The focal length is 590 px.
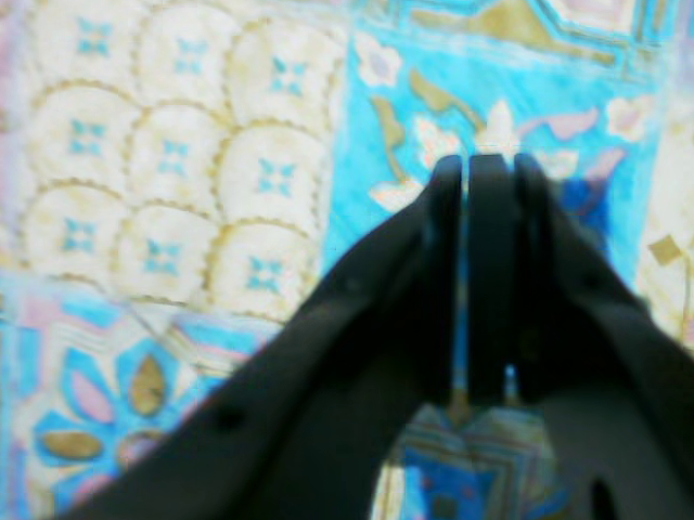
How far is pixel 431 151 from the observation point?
0.164m

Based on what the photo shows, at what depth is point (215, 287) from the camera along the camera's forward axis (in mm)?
186

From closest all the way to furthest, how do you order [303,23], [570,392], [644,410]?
[644,410], [570,392], [303,23]

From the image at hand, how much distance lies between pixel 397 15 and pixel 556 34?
0.144 ft

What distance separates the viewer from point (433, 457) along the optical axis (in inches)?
7.12

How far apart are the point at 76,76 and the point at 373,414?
14.6cm

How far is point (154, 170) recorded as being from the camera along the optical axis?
0.602 feet

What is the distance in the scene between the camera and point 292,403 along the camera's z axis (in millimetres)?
68

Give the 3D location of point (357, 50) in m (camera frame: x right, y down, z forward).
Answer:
(0.003, -0.058, 0.164)

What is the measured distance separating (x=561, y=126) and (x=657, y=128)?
0.088ft

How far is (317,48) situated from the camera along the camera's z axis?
0.547 feet

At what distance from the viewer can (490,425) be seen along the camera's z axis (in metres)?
0.174

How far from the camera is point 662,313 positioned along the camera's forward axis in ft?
0.508

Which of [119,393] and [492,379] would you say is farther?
[119,393]

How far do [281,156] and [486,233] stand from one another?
0.096m

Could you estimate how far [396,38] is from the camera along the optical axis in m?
0.161

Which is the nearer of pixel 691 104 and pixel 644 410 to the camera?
pixel 644 410

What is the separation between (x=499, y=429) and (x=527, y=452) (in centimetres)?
1.1

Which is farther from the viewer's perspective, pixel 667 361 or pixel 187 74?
pixel 187 74

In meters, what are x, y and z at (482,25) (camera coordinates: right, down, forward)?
(0.036, -0.064, 0.154)

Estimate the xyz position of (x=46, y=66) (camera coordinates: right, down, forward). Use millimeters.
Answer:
(-82, -55, 187)

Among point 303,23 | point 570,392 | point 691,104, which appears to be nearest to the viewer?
point 570,392

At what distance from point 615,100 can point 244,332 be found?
0.414 feet
